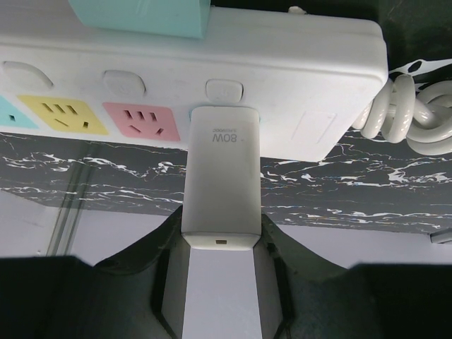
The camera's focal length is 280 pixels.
Operator: If the arm carries something sideways from the teal plug at (x=178, y=18) to the white power strip at (x=308, y=70), which direction does it move across the picture, right or left?
Robot: right
Operator: In a photo editor, should I drag the white power strip at (x=308, y=70) right or left to bring it horizontally closer to the teal plug at (x=178, y=18)?
Robot: left
